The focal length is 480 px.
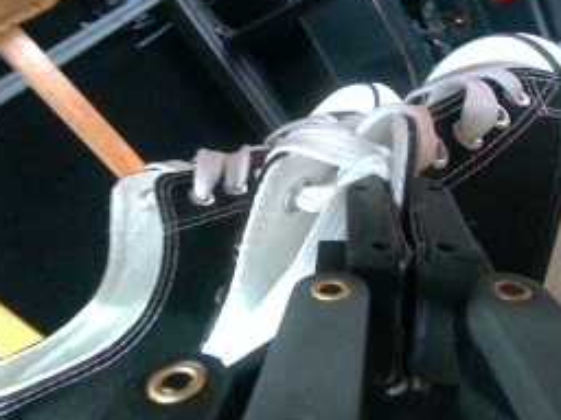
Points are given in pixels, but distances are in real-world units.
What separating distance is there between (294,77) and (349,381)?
1261 mm

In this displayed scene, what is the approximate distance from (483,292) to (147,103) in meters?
1.167

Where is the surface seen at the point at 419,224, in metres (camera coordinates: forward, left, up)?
(0.086, -0.026, -0.003)

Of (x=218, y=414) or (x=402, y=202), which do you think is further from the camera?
(x=402, y=202)

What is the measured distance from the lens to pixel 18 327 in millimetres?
298

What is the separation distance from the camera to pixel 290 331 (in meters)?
0.064

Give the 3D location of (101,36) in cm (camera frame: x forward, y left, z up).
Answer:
(109.2, 38.7, 38.4)

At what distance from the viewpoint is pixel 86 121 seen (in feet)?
1.046

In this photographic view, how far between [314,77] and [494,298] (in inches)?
49.44

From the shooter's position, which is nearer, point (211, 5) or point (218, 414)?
point (218, 414)

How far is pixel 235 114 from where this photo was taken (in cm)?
128.8

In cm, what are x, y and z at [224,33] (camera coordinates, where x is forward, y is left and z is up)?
(116.1, 13.1, 42.6)

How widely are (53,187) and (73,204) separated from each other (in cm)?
5.0

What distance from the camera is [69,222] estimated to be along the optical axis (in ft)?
3.420

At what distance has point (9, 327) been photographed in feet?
0.968

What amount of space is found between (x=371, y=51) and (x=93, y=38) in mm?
651

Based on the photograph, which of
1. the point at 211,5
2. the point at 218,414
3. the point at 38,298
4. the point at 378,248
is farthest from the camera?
the point at 211,5

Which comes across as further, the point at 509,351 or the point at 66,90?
the point at 66,90

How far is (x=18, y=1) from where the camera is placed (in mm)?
293

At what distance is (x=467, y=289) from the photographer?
7.4cm

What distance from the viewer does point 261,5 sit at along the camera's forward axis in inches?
48.65

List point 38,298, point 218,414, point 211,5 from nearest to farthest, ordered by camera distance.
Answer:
point 218,414, point 38,298, point 211,5

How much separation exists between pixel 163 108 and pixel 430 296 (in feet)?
3.837
